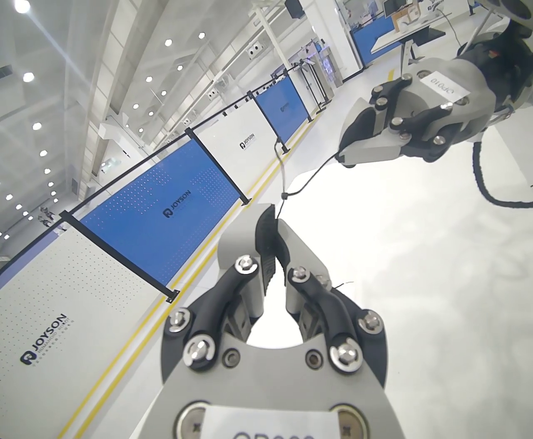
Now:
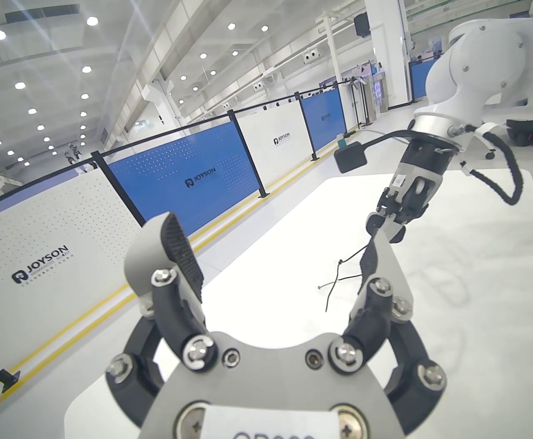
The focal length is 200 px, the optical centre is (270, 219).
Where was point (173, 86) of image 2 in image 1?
[128, 117]
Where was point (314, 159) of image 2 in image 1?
[285, 151]
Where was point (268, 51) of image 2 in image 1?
[212, 56]
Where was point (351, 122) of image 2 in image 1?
[311, 104]
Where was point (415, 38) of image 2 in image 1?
[349, 5]
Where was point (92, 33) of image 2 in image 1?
[32, 88]
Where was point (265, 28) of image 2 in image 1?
[202, 35]
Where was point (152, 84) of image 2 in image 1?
[106, 122]
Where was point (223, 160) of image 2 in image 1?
[196, 179]
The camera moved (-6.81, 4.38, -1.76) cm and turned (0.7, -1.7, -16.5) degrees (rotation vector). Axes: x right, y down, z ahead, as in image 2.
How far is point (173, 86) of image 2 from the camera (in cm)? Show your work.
Same point in image 1: (128, 117)
Lens distortion: too large to triangulate
Depth by eye ≈ 544.8 cm
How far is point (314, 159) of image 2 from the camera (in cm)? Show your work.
Same point in image 1: (285, 151)
Lens distortion: small
Without the rotation = (285, 151) rotated by (-0.7, 1.7, 16.5) degrees = (309, 161)
Disparity in x = 309 - 314 = -5 px, too small to triangulate
Depth by eye ≈ 339.0 cm
